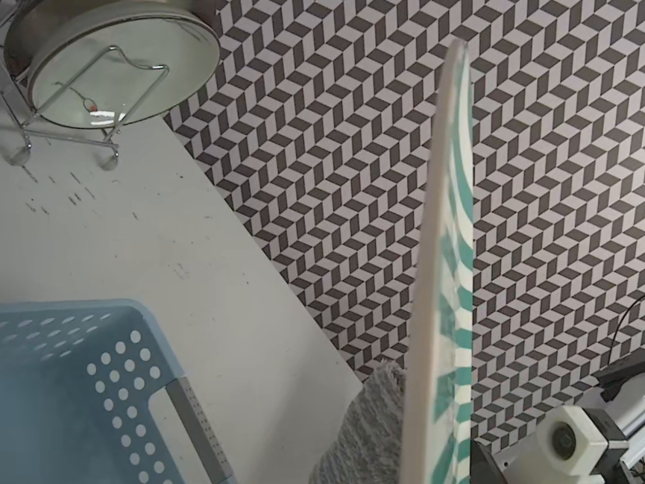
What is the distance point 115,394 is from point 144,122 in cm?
42.0

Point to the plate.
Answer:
[434,350]

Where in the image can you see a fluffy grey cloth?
[357, 473]

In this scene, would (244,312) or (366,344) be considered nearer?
(244,312)

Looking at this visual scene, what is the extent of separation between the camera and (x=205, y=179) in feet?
2.48

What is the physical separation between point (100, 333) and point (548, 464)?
13.00 inches

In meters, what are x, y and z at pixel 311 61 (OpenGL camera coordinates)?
(-0.010, 0.234, -0.725)

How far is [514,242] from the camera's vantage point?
73.5cm

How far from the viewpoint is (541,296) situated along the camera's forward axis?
2.459 ft

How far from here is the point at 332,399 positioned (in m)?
0.72

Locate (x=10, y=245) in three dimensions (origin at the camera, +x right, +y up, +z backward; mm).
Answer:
(-257, -5, -437)

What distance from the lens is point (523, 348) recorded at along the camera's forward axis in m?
0.78

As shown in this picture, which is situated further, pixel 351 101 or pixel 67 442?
pixel 351 101

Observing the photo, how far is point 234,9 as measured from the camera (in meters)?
0.73

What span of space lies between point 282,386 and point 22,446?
1.100ft

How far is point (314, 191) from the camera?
0.77 meters

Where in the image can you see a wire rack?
(42, 127)

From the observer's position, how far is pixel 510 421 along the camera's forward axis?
0.81 meters

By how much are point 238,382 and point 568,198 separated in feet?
1.69

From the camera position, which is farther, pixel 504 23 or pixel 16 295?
pixel 504 23
